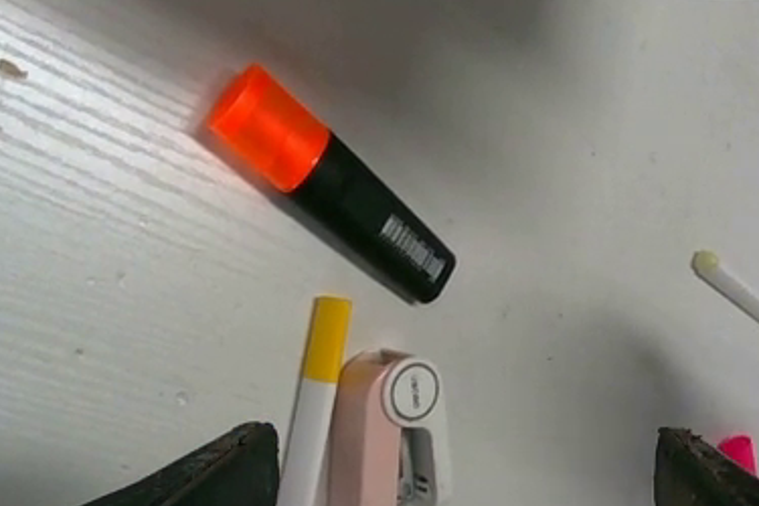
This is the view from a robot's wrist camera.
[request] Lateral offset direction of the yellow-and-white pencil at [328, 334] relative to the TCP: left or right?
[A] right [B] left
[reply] [B] left
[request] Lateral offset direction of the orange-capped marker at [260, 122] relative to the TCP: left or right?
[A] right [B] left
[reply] [B] left
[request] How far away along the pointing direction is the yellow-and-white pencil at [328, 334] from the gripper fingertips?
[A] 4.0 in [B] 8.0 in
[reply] [A] 4.0 in
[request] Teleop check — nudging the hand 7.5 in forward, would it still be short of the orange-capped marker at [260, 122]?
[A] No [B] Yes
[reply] [A] No
